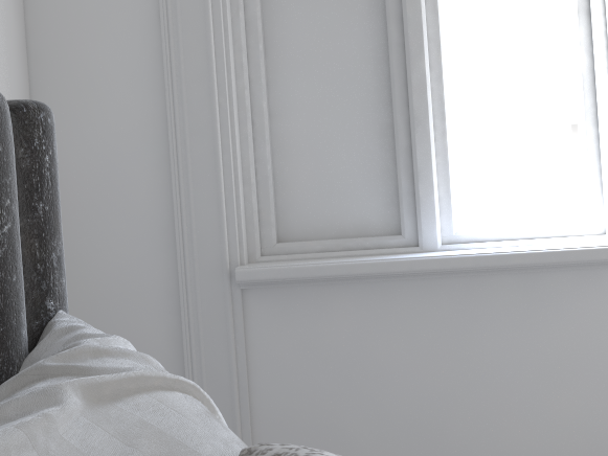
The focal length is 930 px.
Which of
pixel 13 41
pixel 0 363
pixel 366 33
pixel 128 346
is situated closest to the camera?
pixel 0 363

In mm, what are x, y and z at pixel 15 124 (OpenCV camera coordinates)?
(-386, -138, 1221)

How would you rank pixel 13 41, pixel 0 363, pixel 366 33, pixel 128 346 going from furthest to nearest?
pixel 366 33 → pixel 13 41 → pixel 128 346 → pixel 0 363

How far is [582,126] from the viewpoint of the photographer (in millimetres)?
2647

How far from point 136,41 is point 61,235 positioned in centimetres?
142

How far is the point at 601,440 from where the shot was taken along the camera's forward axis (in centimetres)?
258

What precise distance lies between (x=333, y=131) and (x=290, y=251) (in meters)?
0.38

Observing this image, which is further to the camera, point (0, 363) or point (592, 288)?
point (592, 288)

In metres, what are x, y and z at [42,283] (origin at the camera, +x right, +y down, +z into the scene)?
(-0.36, 0.08, 1.25)

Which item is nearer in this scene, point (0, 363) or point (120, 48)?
point (0, 363)

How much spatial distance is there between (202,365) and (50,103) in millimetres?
873

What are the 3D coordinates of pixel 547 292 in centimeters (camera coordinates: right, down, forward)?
(66, 17, 257)

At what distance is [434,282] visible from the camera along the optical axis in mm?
2592

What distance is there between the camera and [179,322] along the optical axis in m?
2.64

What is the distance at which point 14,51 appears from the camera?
255 centimetres

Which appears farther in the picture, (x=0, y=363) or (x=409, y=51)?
(x=409, y=51)

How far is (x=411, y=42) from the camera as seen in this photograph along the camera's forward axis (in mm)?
2640

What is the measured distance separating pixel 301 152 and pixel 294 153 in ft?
0.07

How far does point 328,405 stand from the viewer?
2624 millimetres

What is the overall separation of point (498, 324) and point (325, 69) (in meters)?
0.88

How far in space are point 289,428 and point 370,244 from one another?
0.57 meters

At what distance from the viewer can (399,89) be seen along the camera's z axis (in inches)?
105

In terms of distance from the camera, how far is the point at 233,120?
8.58 ft
